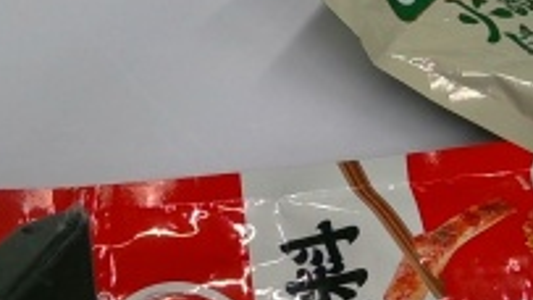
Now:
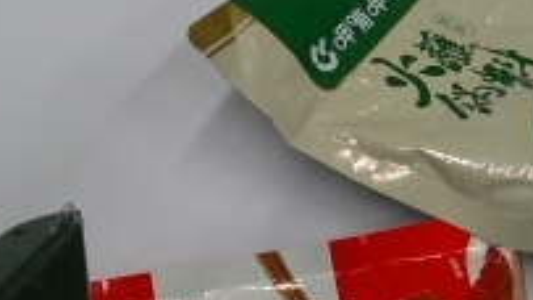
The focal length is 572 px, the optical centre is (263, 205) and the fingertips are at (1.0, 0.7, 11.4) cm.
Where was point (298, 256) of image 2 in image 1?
[376, 167]
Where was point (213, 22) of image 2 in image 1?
out of view
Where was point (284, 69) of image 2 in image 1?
out of view
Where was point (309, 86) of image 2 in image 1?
[390, 16]
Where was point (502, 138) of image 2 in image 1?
out of view
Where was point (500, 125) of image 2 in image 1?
out of view
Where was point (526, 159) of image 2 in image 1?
out of view
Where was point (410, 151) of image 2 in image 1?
[485, 76]
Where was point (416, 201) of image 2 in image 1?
[487, 122]
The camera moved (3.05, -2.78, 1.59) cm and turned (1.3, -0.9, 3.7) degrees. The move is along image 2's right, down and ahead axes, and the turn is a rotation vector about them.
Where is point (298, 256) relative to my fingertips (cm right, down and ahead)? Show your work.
In image 1: (376, 167)
Lens distortion: small
Corrected for the turn = (376, 167) rotated by (-1.3, 0.9, -3.7) degrees = (383, 172)
Parallax in x = 383 - 298 = 85 px
Pixels from centre = 383 - 263 = 120 px
Depth = (focal length * move right - pixels from centre * move ahead) / parallax = (572 * 3.05 - 120 * 1.59) / 85 = (1744.6 - 190.8) / 85 = 1553.8 / 85 = 18.3 cm
Right of the camera = (x - centre x) * depth / focal length = (298 - 263) * 18.3 / 572 = 1.1 cm
Down from the camera = (y - centre y) * depth / focal length = (256 - 205) * 18.3 / 572 = 1.6 cm
Offset = (right, down, depth) - fingertips = (1.1, 1.6, 18.3) - (1.0, 0.7, 11.4) = (0.1, 0.9, 6.9) cm
If I closed now, would that point be between the fingertips? no
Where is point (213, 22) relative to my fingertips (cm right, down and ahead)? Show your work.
In image 1: out of view, so can't triangulate
Depth by eye: about 18.9 cm
Right of the camera = (x - centre x) * depth / focal length = (213 - 263) * 18.9 / 572 = -1.7 cm
Down from the camera = (y - centre y) * depth / focal length = (22 - 205) * 18.9 / 572 = -6.0 cm
Offset = (right, down, depth) - fingertips = (-1.7, -6.0, 18.9) - (1.0, 0.7, 11.4) = (-2.7, -6.7, 7.5) cm
If I closed now, would that point be between the fingertips? no
